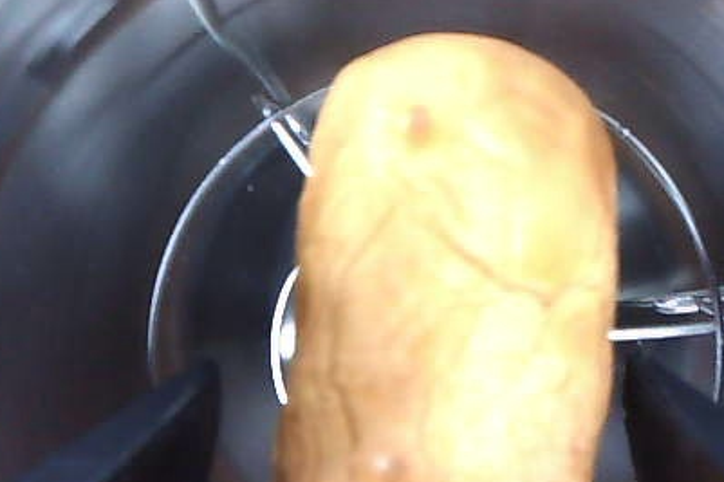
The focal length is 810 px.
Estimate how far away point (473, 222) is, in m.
0.11
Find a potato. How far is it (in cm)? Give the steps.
Location: (445, 416)
Edge pixels: (297, 321), (610, 350)
Span in the image = √((610 - 297)² + (350 - 321)²) = 314 px
Physical span ≈ 4.3 cm
Depth = focal length · physical span / span in the image = 810 · 4.3 / 314 = 11.1 cm
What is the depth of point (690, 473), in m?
0.10
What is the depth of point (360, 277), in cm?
10.7
